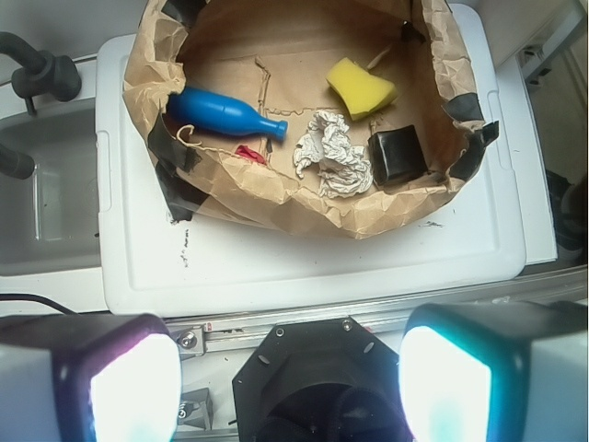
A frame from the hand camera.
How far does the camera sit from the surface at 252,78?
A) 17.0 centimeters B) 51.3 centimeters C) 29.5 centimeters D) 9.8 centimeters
C) 29.5 centimeters
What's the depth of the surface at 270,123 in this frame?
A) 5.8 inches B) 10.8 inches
B) 10.8 inches
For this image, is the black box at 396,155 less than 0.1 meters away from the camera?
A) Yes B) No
B) No
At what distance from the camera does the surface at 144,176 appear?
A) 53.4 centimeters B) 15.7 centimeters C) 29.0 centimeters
C) 29.0 centimeters
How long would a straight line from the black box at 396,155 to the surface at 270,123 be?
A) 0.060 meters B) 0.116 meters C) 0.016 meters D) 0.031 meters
B) 0.116 meters
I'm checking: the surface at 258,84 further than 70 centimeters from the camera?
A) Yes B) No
B) No
